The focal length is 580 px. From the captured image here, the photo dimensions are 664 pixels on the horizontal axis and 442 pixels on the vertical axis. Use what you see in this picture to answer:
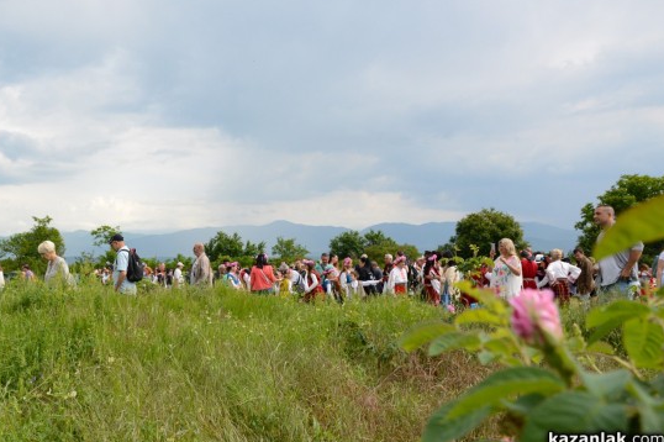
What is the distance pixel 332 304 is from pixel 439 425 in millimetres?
7460

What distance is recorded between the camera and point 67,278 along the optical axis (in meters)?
7.48

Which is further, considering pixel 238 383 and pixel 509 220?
pixel 509 220

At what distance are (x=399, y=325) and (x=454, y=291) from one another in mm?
2333

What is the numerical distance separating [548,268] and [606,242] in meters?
10.8

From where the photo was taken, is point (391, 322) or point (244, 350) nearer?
point (244, 350)

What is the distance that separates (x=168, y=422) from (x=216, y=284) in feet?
20.0

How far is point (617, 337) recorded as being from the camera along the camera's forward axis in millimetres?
6377

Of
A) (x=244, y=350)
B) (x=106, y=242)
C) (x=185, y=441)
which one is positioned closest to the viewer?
(x=185, y=441)

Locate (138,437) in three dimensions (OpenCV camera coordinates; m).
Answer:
(-1.14, 1.28, 3.42)

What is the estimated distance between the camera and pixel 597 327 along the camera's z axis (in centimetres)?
106

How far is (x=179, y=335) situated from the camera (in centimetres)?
550

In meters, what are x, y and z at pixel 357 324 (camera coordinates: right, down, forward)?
(0.27, 1.11, 6.25)

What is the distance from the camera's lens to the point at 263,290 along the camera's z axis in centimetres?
1186

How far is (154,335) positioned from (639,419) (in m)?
5.22

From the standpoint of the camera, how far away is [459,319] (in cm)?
110

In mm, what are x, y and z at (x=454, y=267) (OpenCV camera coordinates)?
(1925, 727, 9189)

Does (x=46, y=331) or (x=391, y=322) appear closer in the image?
(x=46, y=331)

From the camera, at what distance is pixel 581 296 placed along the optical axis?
9551 millimetres

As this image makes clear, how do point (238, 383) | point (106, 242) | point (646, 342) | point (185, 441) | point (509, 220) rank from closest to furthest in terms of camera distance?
point (646, 342) → point (185, 441) → point (238, 383) → point (106, 242) → point (509, 220)

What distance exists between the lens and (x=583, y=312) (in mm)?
6971

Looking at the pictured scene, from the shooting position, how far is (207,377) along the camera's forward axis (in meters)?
4.42

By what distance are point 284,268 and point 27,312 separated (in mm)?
11370
